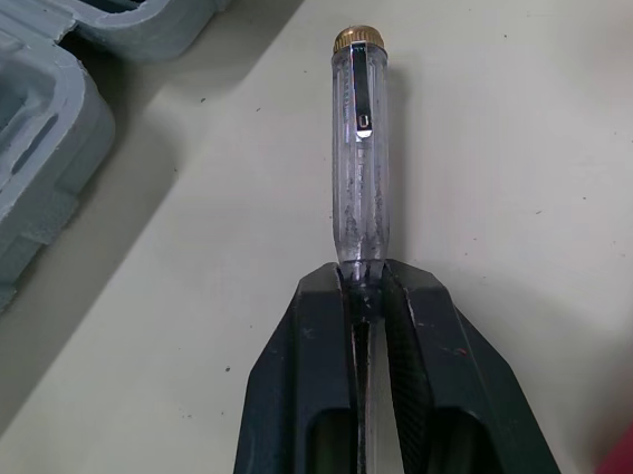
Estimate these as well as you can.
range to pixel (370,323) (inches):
3.7
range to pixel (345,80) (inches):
3.8
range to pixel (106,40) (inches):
4.1
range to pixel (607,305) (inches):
3.4
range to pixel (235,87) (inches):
4.3
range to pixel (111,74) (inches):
4.4
